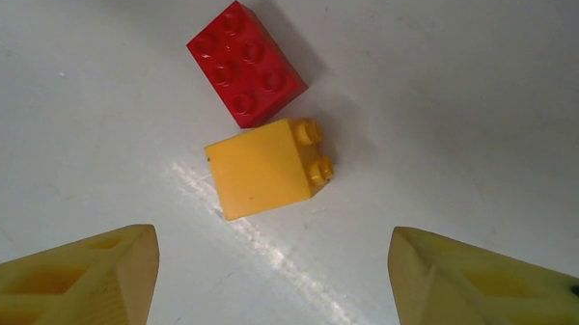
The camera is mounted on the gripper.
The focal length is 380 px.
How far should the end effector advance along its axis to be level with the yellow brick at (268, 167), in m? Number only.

0.052

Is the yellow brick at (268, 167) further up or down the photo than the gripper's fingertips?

up

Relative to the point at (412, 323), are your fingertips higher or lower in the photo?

higher

